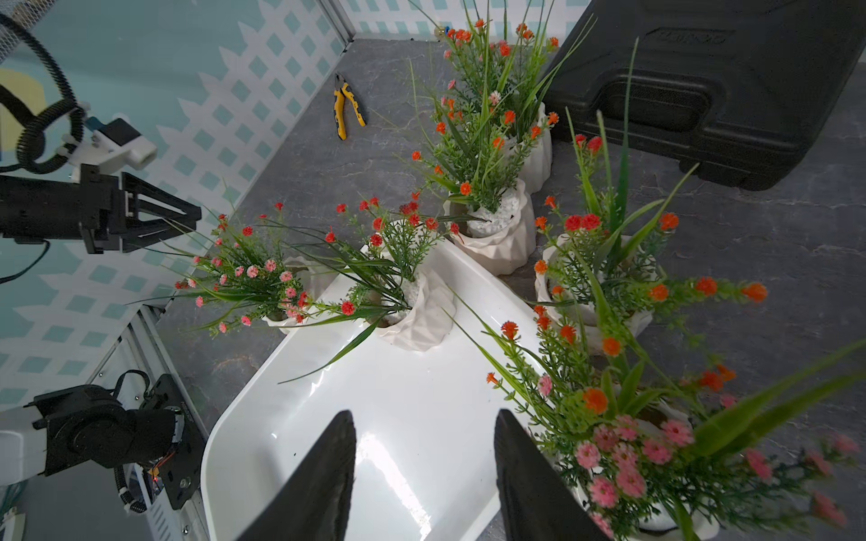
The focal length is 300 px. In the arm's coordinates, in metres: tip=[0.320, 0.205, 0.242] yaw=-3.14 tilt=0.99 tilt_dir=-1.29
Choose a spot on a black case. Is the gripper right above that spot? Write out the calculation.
Black case: pixel (744, 68)
Going straight down, the gripper lands at: (520, 432)
Gap right in the picture ≈ 0.227 m
Gap up in the picture ≈ 0.259 m
Picture right, in the arm's axes = (cos(yaw), sin(yaw)) = (cos(-3.14), sin(-3.14)) = (-1.000, -0.002)
Picture up, in the arm's axes = (-sin(yaw), cos(yaw)) = (0.002, -1.000)
Move = gap right × picture right + gap up × picture up = 0.227 × (-1.000, -0.002) + 0.259 × (0.002, -1.000) = (-0.226, -0.259) m
Goal = tip + move = (0.320, 0.205) + (-0.226, -0.259) = (0.094, -0.054) m
Length of the move = √((-0.226)² + (-0.259)²) = 0.344 m
Lined up (within 0.02 m)? 0.344 ≥ 0.02, so no
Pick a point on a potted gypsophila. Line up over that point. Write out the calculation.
Potted gypsophila: pixel (665, 470)
Going straight down, the gripper lands at: (520, 432)
Gap right in the picture ≈ 0.078 m
Gap up in the picture ≈ -0.012 m
Picture right, in the arm's axes = (cos(yaw), sin(yaw)) = (cos(-3.14), sin(-3.14)) = (-1.000, -0.002)
Picture up, in the arm's axes = (-sin(yaw), cos(yaw)) = (0.002, -1.000)
Move = gap right × picture right + gap up × picture up = 0.078 × (-1.000, -0.002) + (-0.012) × (0.002, -1.000) = (-0.078, 0.012) m
Goal = tip + move = (0.320, 0.205) + (-0.078, 0.012) = (0.242, 0.217) m
Length of the move = √((-0.078)² + 0.012²) = 0.079 m
Lined up before the move (within 0.02 m)? 0.079 ≥ 0.02, so no
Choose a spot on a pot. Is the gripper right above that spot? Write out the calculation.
Pot: pixel (500, 252)
Going straight down, the gripper lands at: (520, 432)
Gap right in the picture ≈ 0.006 m, ignoring height (the point only appears left of the landing spot because of the viewpoint)
Gap up in the picture ≈ 0.147 m
Picture right, in the arm's axes = (cos(yaw), sin(yaw)) = (cos(-3.14), sin(-3.14)) = (-1.000, -0.002)
Picture up, in the arm's axes = (-sin(yaw), cos(yaw)) = (0.002, -1.000)
Move = gap right × picture right + gap up × picture up = 0.006 × (-1.000, -0.002) + 0.147 × (0.002, -1.000) = (-0.006, -0.147) m
Goal = tip + move = (0.320, 0.205) + (-0.006, -0.147) = (0.314, 0.058) m
Length of the move = √((-0.006)² + (-0.147)²) = 0.147 m
Lined up (within 0.02 m)? 0.147 ≥ 0.02, so no
